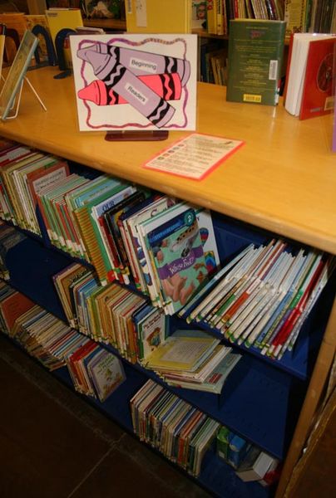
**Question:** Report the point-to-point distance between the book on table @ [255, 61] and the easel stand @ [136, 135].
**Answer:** 307 millimeters

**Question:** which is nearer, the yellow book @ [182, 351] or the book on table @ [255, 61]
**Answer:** The book on table

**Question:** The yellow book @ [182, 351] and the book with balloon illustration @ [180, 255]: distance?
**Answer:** 314 millimeters

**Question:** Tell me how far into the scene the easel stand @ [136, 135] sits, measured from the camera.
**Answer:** 1089 millimeters

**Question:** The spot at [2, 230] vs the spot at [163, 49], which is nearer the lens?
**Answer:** The spot at [163, 49]

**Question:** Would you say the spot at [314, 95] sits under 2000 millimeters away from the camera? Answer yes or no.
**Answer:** Yes

